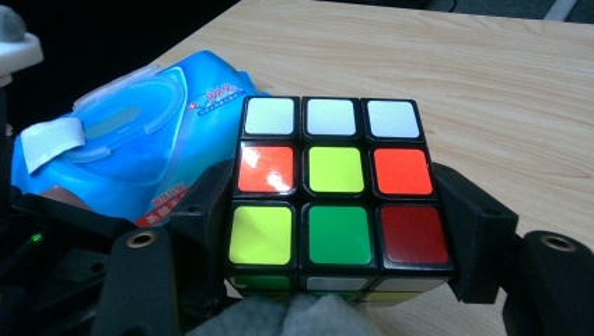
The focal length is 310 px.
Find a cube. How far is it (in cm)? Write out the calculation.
Position in the image: (336, 189)
Edges: (233, 196), (441, 204)
Size in the image = √((441 − 233)² + (204 − 196)²) = 208 px
Real size ≈ 4.9 cm
Distance = focal length × real size ÷ size in the image = 310 × 4.9 ÷ 208 = 7.3 cm
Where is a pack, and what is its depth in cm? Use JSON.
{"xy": [132, 147], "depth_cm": 21.3}
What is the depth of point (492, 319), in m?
0.157
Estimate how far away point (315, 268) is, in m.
0.063
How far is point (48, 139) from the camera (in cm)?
21.4
